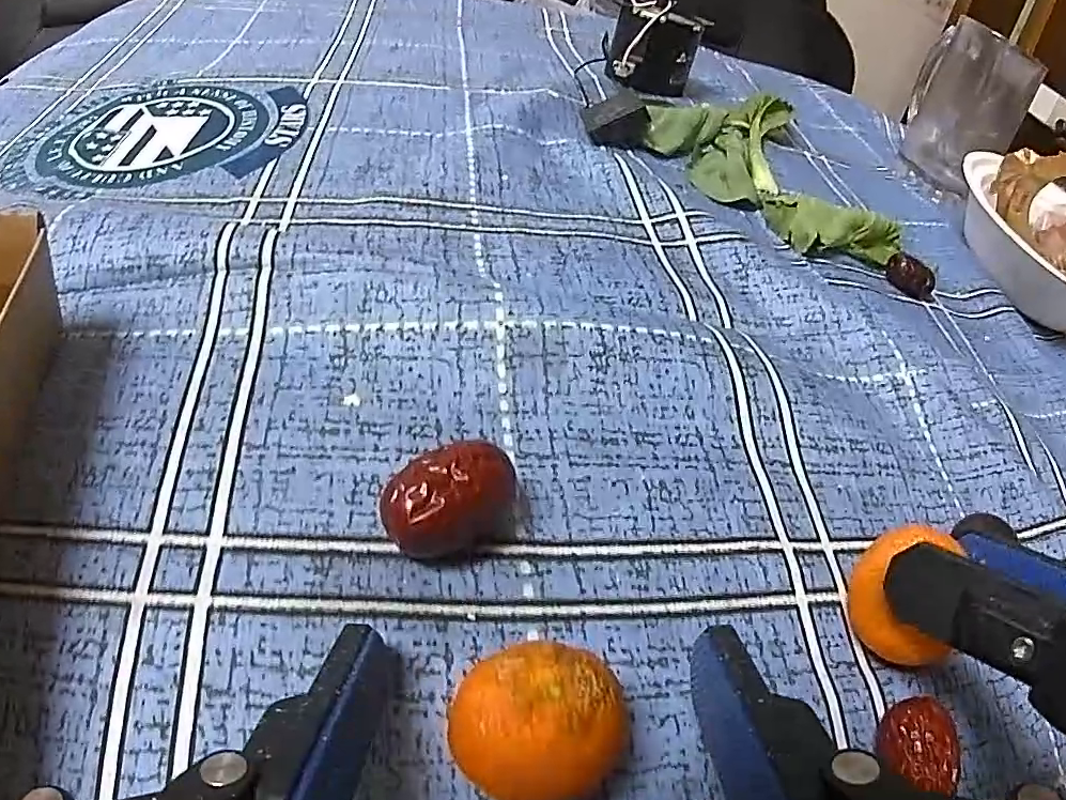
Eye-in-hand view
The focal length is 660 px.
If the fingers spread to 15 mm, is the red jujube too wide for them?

yep

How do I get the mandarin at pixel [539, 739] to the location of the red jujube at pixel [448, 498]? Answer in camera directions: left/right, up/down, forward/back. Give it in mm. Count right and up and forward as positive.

(-19, 38, 33)

